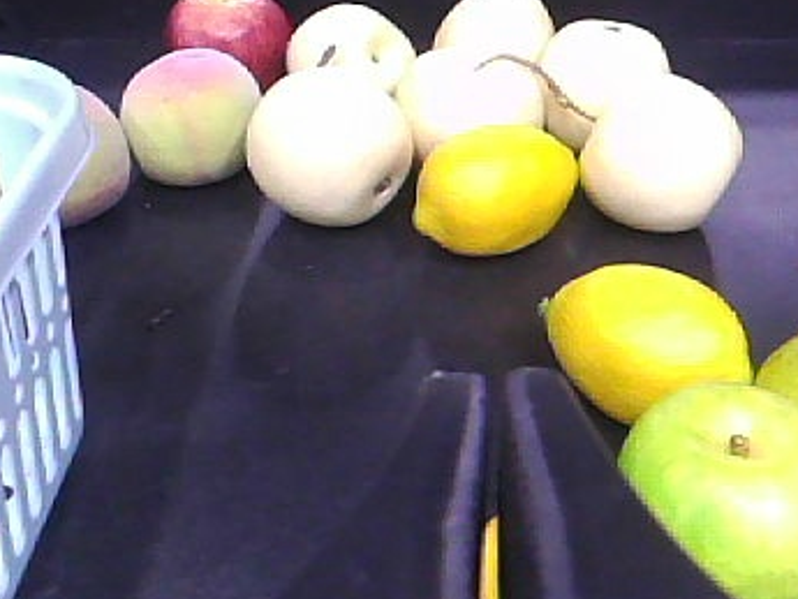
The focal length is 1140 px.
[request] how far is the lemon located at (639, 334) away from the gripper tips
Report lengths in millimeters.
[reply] 339 mm
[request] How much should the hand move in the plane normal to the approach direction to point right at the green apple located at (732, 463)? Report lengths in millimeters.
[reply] 81 mm right, 150 mm down
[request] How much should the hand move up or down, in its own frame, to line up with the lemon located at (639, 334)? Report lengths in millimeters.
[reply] 150 mm down
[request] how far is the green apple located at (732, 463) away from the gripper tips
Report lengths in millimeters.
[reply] 272 mm
